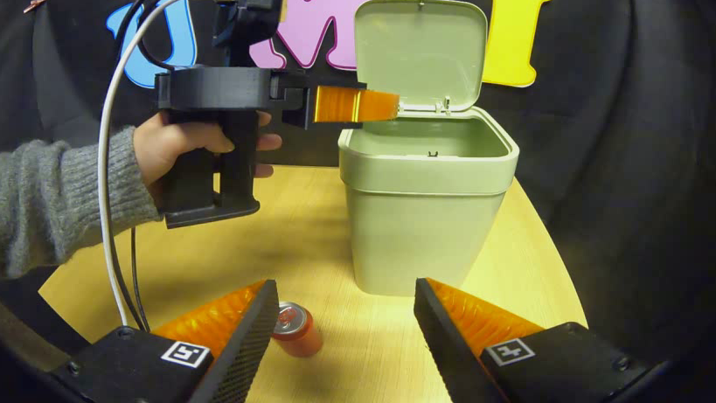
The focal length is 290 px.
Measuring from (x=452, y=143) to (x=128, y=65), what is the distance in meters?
0.808

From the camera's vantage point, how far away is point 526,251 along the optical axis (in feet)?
1.554

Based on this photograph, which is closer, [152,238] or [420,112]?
[420,112]

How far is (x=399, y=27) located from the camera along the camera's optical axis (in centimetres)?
30.8

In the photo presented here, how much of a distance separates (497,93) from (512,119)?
0.089 metres

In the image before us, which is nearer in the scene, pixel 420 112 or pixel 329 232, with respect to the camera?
pixel 420 112

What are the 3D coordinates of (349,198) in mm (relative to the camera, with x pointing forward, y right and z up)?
(312, -10, 4)

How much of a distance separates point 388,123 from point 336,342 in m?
0.384

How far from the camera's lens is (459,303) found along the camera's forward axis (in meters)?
0.119

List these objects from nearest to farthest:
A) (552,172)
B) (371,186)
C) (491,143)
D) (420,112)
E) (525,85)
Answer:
(371,186)
(491,143)
(420,112)
(525,85)
(552,172)

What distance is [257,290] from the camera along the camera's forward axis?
13.5 centimetres

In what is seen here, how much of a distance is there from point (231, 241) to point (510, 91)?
0.704 m

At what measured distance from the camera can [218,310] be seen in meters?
0.109

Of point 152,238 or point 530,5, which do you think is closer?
point 530,5

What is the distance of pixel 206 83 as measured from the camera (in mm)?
115

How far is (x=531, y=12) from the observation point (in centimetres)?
35.3

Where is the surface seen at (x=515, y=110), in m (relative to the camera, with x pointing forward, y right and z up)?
(0.549, 0.370, 0.225)

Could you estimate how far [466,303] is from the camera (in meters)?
0.118

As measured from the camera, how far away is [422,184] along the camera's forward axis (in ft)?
0.880

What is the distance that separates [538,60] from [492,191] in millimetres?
443

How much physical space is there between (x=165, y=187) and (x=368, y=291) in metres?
0.343

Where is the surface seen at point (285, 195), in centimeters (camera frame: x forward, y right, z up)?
(67.5, -17.7, 1.5)

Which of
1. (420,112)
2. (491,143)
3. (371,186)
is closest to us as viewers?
(371,186)
